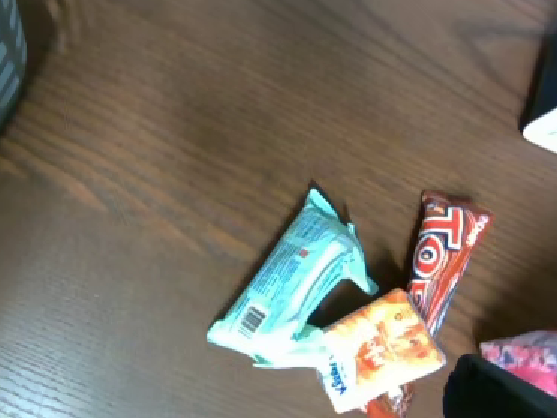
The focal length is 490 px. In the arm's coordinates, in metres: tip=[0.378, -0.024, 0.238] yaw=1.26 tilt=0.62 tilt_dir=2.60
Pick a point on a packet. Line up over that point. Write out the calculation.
Packet: at (316, 258)
Spot straight below the gripper: (150, 308)
Offset right in the picture ≈ 0.103 m
Offset up in the picture ≈ 0.034 m
Picture right, in the arm's axes = (cos(yaw), sin(yaw)) = (cos(1.26), sin(1.26)) = (0.306, 0.952)
Picture up, in the arm's axes = (-sin(yaw), cos(yaw)) = (-0.952, 0.306)
Move = offset right × picture right + offset up × picture up = 0.103 × (0.306, 0.952) + 0.034 × (-0.952, 0.306) = (-0.001, 0.108) m
Goal = tip + move = (0.378, -0.024) + (-0.001, 0.108) = (0.377, 0.084) m
Length of the move = √((-0.001)² + 0.108²) = 0.108 m
Lined up before moving (within 0.02 m)? 0.108 ≥ 0.02, so no
